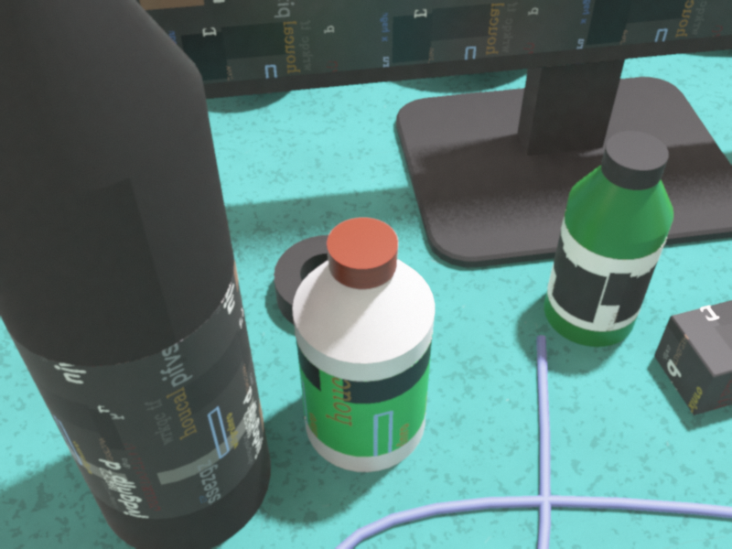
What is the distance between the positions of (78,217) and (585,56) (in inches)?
14.72

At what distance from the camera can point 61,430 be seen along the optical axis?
0.344 m

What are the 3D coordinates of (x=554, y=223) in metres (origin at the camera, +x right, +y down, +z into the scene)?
(0.121, -0.033, 0.542)

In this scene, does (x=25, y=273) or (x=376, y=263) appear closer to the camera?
(x=25, y=273)

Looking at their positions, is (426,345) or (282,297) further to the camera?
(282,297)

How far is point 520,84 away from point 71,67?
0.488 meters

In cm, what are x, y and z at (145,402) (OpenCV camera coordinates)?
(-8.1, 4.7, 31.0)

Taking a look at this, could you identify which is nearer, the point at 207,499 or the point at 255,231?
the point at 207,499

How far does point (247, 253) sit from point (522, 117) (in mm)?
214

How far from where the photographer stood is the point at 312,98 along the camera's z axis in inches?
25.61

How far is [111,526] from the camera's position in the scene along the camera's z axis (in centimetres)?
41.0

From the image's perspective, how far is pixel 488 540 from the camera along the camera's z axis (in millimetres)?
410

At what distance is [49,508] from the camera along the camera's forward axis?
42.3 cm

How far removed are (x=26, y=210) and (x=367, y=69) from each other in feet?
0.996

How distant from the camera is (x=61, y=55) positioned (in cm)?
22.3

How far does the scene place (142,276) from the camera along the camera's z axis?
0.875 feet

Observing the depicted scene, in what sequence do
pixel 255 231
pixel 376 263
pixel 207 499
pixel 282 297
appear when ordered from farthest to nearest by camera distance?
1. pixel 255 231
2. pixel 282 297
3. pixel 207 499
4. pixel 376 263

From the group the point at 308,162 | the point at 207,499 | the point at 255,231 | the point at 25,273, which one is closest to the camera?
the point at 25,273

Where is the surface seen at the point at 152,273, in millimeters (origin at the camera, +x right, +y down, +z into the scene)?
(-68, 0, 268)

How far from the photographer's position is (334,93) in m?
0.654

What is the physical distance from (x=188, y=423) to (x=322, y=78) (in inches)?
9.86

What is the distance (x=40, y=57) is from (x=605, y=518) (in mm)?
334

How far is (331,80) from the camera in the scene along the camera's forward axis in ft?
1.660
